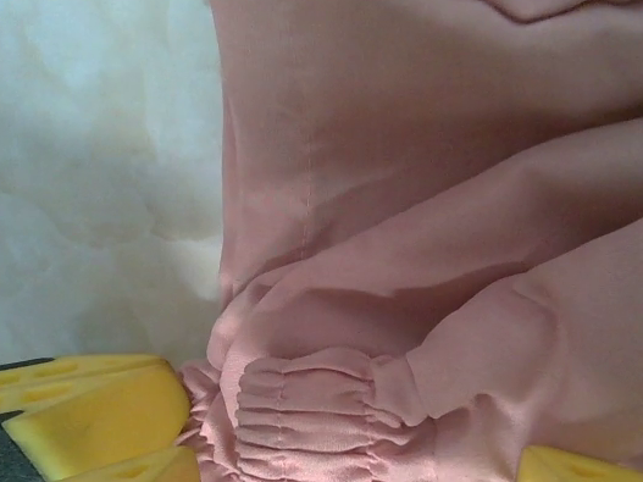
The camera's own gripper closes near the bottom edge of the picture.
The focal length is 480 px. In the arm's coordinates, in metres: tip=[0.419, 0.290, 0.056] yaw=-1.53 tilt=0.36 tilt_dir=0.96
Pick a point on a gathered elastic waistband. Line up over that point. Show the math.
Gathered elastic waistband: pixel (319, 443)
Spot straight below the gripper: (360, 467)
Offset right in the image ~ -0.008 m
Offset up in the image ~ 0.004 m
Image right, in the arm's axes = (cos(yaw), sin(yaw)) = (cos(-1.53), sin(-1.53)) = (0.041, -0.999)
Image up, in the arm's axes = (-sin(yaw), cos(yaw)) = (0.999, 0.041)
Move = offset right * image right + offset up * image up = -0.008 * (0.041, -0.999) + 0.004 * (0.999, 0.041) = (0.004, 0.008) m
New position = tip + move = (0.419, 0.290) + (0.004, 0.008) = (0.423, 0.298) m
Distance to move = sqrt(0.004**2 + 0.008**2) = 0.009 m
Already lined up (within 0.02 m)? 0.009 < 0.02, so yes
